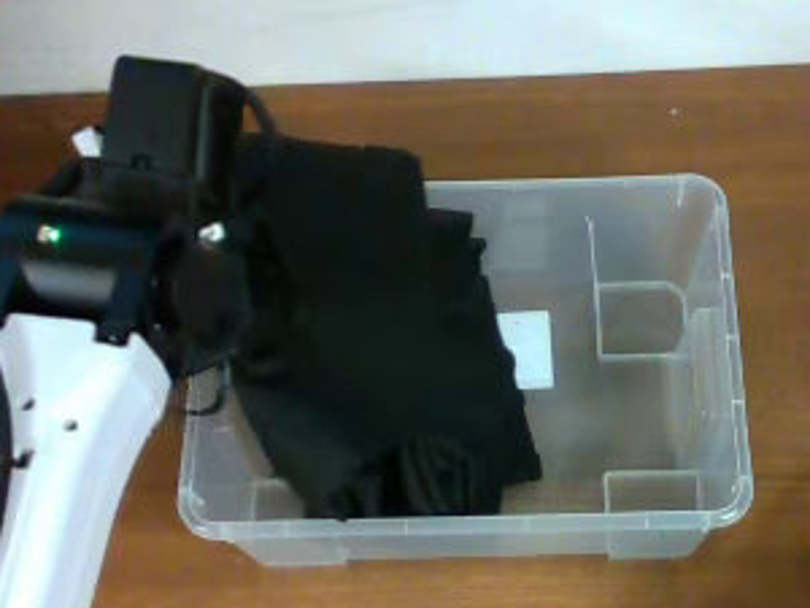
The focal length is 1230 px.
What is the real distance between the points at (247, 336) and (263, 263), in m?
0.04
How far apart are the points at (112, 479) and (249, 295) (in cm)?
20.7
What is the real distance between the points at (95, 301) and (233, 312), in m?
0.16
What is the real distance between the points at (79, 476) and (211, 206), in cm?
17.0
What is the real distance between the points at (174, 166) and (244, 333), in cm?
14.3
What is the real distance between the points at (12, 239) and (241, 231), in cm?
19.0
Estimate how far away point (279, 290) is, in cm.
66.9
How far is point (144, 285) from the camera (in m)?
0.48
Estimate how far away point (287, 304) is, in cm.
67.0
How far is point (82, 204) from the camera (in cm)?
49.9
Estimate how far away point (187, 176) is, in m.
0.54
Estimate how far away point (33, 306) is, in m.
0.47
